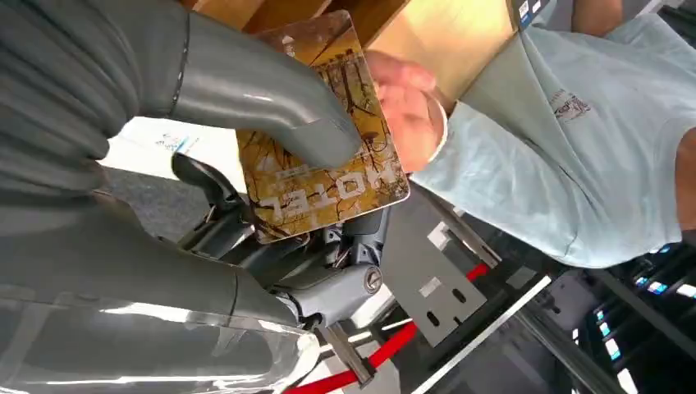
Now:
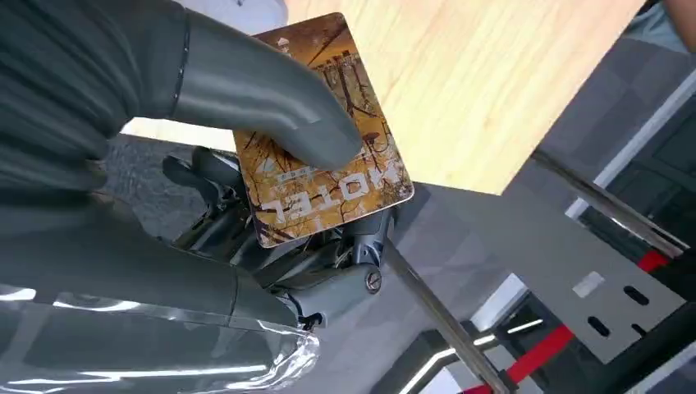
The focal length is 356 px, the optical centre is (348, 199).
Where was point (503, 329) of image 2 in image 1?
[378, 326]
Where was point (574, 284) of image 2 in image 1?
[421, 286]
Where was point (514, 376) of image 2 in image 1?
[374, 362]
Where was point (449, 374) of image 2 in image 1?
[325, 365]
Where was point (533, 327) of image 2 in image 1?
[403, 325]
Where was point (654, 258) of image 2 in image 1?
[480, 268]
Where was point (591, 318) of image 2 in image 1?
[429, 313]
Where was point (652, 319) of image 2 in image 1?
[466, 313]
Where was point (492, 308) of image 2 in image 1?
[369, 308]
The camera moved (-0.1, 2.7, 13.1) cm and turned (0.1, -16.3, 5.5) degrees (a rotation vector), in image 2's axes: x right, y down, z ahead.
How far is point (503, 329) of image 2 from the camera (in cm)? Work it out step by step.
Match in image 1: (378, 326)
Lens distortion: small
Corrected for the turn = (378, 326) rotated by (-0.1, 16.3, -5.5) degrees = (499, 327)
Disparity in x = 499 − 503 = -4 px, too small to triangulate
Depth ≈ 343.9 cm
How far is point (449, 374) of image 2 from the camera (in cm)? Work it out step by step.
Match in image 1: (325, 365)
Lens distortion: small
Corrected for the turn = (325, 365) rotated by (-0.1, 16.3, -5.5) degrees = (444, 367)
Disparity in y = 367 − 374 = -7 px, too small to triangulate
Depth ≈ 266.3 cm
